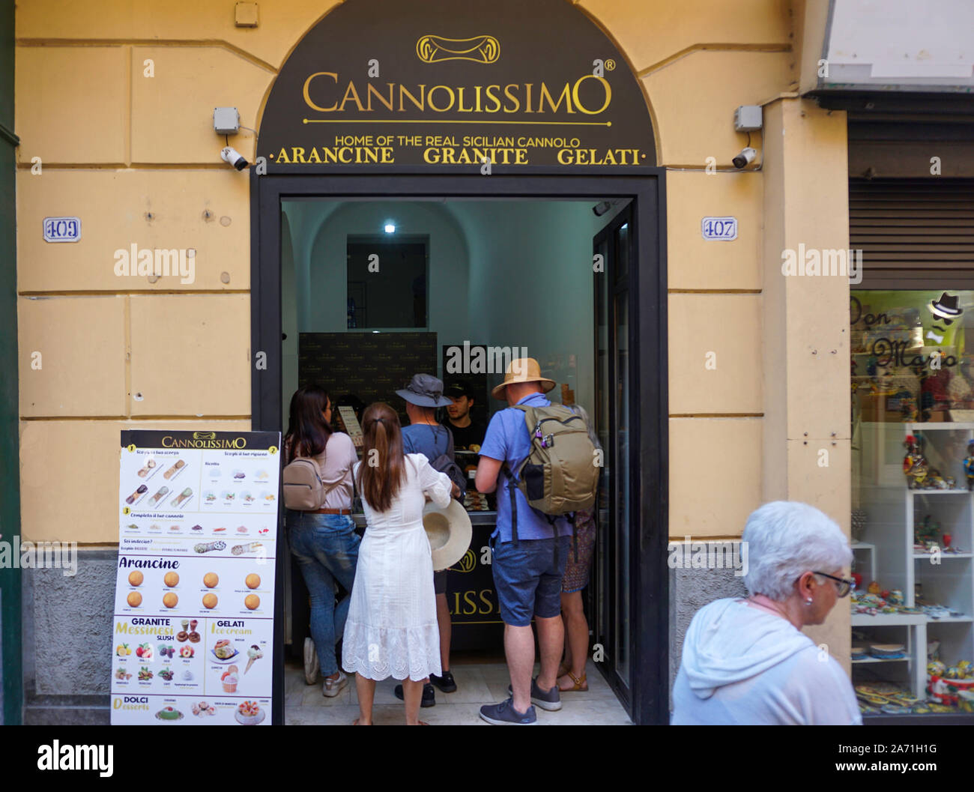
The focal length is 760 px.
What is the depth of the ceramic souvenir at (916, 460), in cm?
421.5
